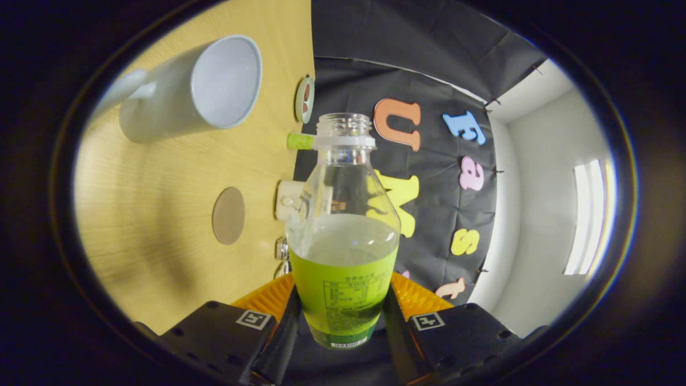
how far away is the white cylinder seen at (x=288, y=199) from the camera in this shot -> Roughly 48.8 centimetres from the viewpoint.
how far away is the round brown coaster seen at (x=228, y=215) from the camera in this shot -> Roughly 29.1 centimetres from the viewpoint.
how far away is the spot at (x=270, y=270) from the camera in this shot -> Roughly 52.1 centimetres from the viewpoint.
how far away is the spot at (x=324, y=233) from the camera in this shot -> Roughly 8.2 centimetres from the viewpoint.
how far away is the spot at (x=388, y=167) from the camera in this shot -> Roughly 86.0 centimetres from the viewpoint.
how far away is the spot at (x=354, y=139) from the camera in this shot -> Roughly 9.0 centimetres from the viewpoint.
